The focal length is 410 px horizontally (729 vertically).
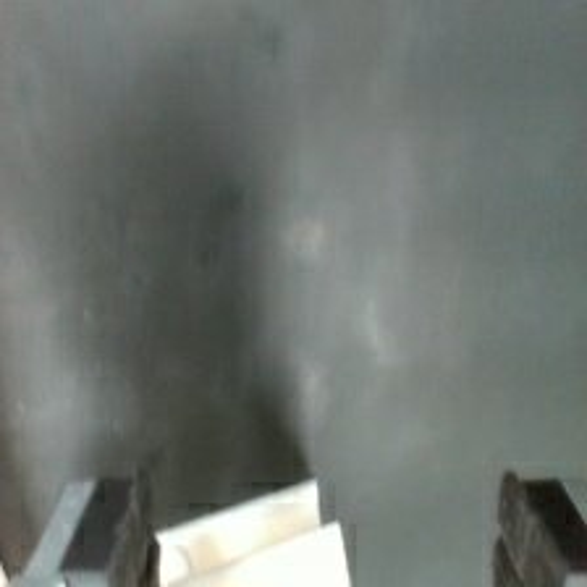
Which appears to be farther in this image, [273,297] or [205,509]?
[205,509]

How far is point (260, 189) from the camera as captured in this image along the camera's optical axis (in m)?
0.13

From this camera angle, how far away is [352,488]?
17.9 centimetres

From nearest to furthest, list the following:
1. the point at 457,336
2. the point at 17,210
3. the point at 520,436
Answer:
1. the point at 17,210
2. the point at 457,336
3. the point at 520,436

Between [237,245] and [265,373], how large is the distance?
0.105ft

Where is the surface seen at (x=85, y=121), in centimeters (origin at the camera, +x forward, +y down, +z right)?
(11.4, -2.6, -5.8)

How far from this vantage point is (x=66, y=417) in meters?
0.14

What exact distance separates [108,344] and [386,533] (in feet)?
0.42

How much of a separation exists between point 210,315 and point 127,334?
27 mm

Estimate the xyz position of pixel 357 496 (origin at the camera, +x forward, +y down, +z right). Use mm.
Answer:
(181, 51, 26)

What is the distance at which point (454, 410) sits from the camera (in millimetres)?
176

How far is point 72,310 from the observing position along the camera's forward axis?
0.13m

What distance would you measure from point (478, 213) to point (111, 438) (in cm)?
13.8

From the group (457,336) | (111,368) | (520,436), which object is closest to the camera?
(111,368)

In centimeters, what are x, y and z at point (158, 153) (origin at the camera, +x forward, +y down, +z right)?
(12.0, -2.2, -4.0)

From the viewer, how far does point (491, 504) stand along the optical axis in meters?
0.20

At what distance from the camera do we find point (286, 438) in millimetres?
163

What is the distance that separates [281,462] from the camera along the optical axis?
0.17 m

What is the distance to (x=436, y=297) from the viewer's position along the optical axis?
0.15m

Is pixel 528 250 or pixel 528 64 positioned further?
pixel 528 250

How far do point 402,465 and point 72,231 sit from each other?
13.6 cm

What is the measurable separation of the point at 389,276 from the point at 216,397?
0.07 m
